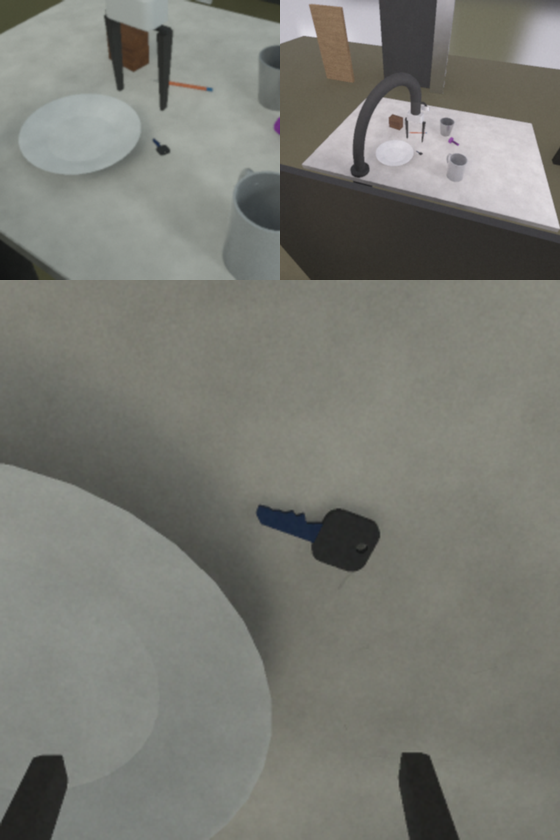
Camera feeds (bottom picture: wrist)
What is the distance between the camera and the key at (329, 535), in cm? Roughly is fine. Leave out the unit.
22
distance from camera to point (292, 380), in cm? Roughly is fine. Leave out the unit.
20
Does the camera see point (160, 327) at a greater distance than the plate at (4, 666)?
No
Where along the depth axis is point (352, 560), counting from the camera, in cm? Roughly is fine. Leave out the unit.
23
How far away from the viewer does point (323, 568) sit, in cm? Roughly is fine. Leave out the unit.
23
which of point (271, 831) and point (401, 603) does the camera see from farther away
point (271, 831)
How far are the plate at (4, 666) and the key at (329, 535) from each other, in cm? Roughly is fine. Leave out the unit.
13
